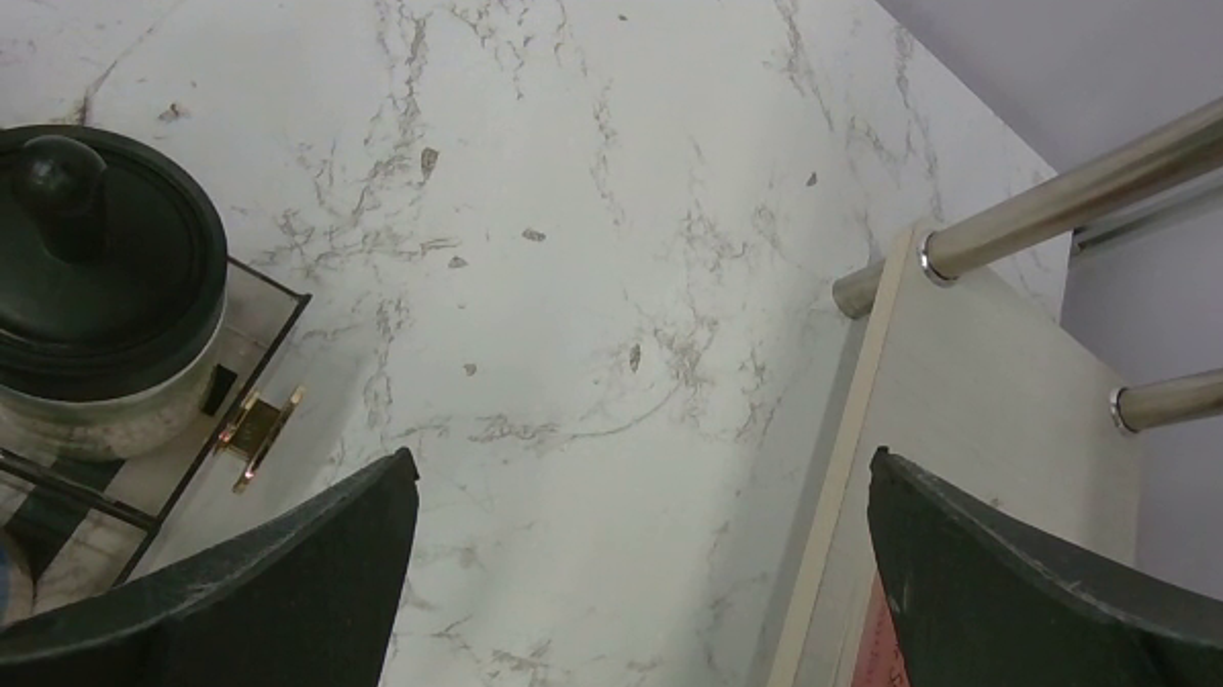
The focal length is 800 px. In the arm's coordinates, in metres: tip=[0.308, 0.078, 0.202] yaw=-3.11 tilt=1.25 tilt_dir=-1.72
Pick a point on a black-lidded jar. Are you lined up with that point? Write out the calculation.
Black-lidded jar: pixel (111, 234)
Spot straight below the gripper: (403, 561)
Error right in the picture ≈ -0.099 m
Error up in the picture ≈ 0.058 m
Picture right, in the arm's axes = (cos(yaw), sin(yaw)) = (cos(-3.11), sin(-3.11)) = (-1.000, -0.032)
Picture up, in the arm's axes = (-sin(yaw), cos(yaw)) = (0.032, -1.000)
Move = error right × picture right + error up × picture up = -0.099 × (-1.000, -0.032) + 0.058 × (0.032, -1.000) = (0.101, -0.055) m
Goal = tip + move = (0.308, 0.078) + (0.101, -0.055) = (0.409, 0.023) m
Distance to move = √(0.101² + (-0.055)²) = 0.115 m
Lined up (within 0.02 m)? 0.115 ≥ 0.02, so no
